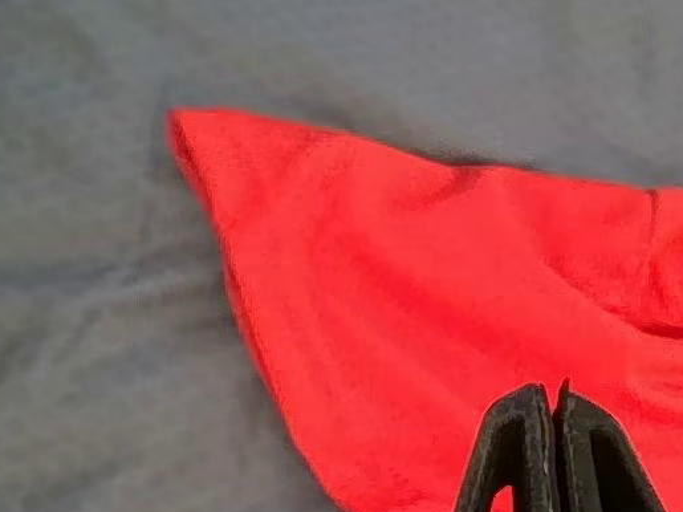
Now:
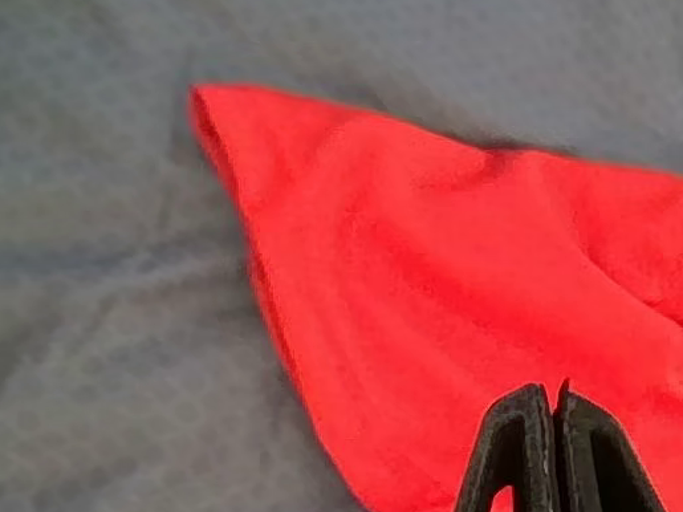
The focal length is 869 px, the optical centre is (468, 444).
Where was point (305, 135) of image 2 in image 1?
[278, 155]
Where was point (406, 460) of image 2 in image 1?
[378, 461]
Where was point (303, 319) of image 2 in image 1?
[277, 328]
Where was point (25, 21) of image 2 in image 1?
[12, 52]
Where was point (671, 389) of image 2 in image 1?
[632, 390]
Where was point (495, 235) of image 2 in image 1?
[460, 246]
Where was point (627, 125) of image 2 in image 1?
[588, 140]
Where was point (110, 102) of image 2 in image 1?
[93, 127]
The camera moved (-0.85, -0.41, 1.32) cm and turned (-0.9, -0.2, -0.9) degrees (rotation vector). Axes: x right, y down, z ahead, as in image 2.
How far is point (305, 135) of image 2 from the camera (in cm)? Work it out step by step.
Same point in image 1: (278, 155)
Lens distortion: small
Without the rotation = (278, 155) rotated by (0.9, 0.2, 0.9) degrees = (285, 137)
Parallax in x = 285 - 305 = -20 px
Pixels from centre = 285 - 468 = -183 px
Depth = (focal length × move right - pixels from centre × move ahead) / parallax = (869 × (-0.85) - (-183) × 1.32) / (-20) = (-738.65 - (-241.56)) / (-20) = -497.09 / (-20) = 24.9 cm
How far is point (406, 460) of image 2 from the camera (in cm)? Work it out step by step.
Same point in image 1: (378, 461)
Lens distortion: small
Without the rotation = (378, 461) rotated by (0.9, 0.2, 0.9) degrees = (381, 446)
Parallax in x = 381 - 406 = -25 px
Pixels from centre = 381 - 468 = -87 px
Depth = (focal length × move right - pixels from centre × move ahead) / parallax = (869 × (-0.85) - (-87) × 1.32) / (-25) = (-738.65 - (-114.84)) / (-25) = -623.81 / (-25) = 25.0 cm
